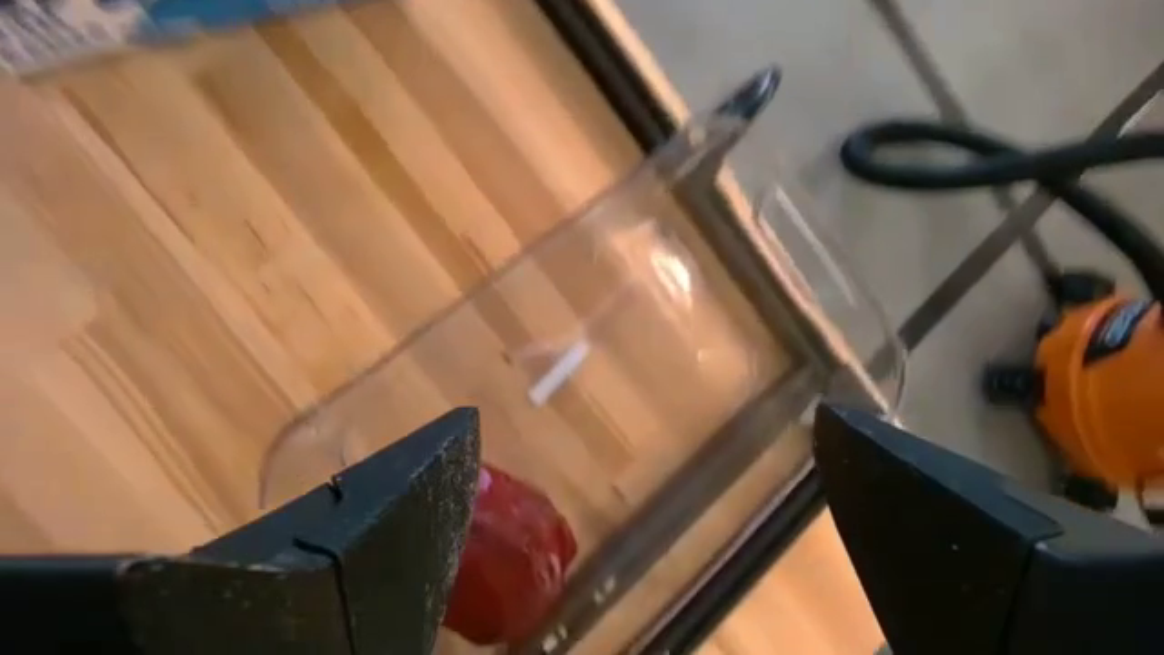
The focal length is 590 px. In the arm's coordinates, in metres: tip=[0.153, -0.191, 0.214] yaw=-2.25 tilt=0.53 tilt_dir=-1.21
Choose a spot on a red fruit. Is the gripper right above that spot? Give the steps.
Red fruit: at (501, 557)
Going straight down, the gripper lands at: (494, 400)
Offset right in the image ≈ -0.004 m
Offset up in the image ≈ -0.066 m
Image right, in the arm's axes = (cos(yaw), sin(yaw)) = (cos(-2.25), sin(-2.25)) = (-0.628, -0.778)
Image up, in the arm's axes = (-sin(yaw), cos(yaw)) = (0.778, -0.628)
Move = offset right × image right + offset up × image up = -0.004 × (-0.628, -0.778) + (-0.066) × (0.778, -0.628) = (-0.049, 0.045) m
Goal = tip + move = (0.153, -0.191) + (-0.049, 0.045) = (0.104, -0.146) m
Distance to move = √((-0.049)² + 0.045²) = 0.067 m
Lined up (within 0.02 m)? 0.067 ≥ 0.02, so no
